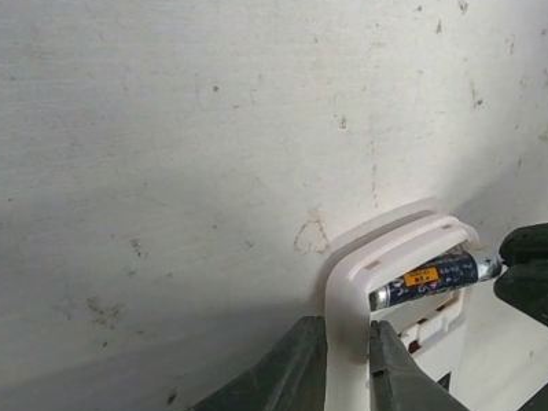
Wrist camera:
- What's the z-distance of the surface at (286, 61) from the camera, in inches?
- approx. 4.9 in
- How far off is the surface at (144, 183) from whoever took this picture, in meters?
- approx. 0.112 m
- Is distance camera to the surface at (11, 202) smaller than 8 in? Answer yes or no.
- yes
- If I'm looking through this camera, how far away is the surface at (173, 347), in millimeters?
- approx. 128 mm
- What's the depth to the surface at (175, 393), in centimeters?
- approx. 13.2 cm
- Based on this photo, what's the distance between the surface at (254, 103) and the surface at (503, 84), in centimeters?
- approx. 10.0 cm
